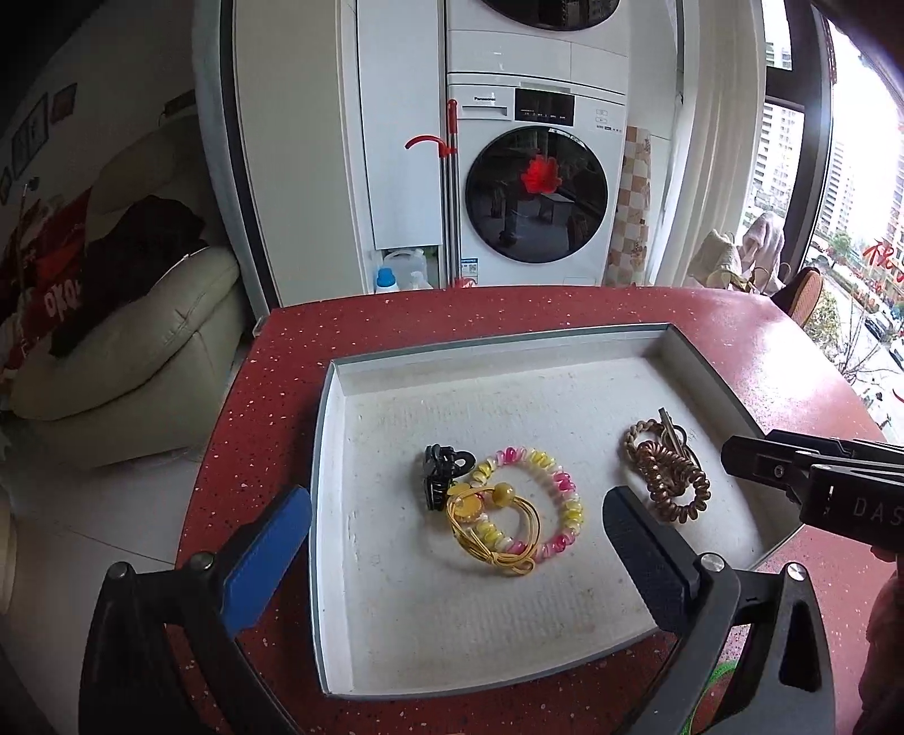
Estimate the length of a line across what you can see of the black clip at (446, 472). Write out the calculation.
Physical span: about 3.6 cm
Edges: (438, 510), (452, 447)
Span in the image = sqrt((452 - 438)^2 + (510 - 447)^2) = 65 px
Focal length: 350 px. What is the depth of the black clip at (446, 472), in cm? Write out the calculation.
Distance from the camera = focal length * physical span / span in the image = 350 * 3.6 / 65 = 19.4 cm
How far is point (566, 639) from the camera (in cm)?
13.2
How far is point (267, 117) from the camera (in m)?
0.527
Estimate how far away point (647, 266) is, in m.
1.247
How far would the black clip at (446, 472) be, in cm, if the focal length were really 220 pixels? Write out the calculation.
Distance from the camera = focal length * physical span / span in the image = 220 * 3.6 / 65 = 12.2 cm
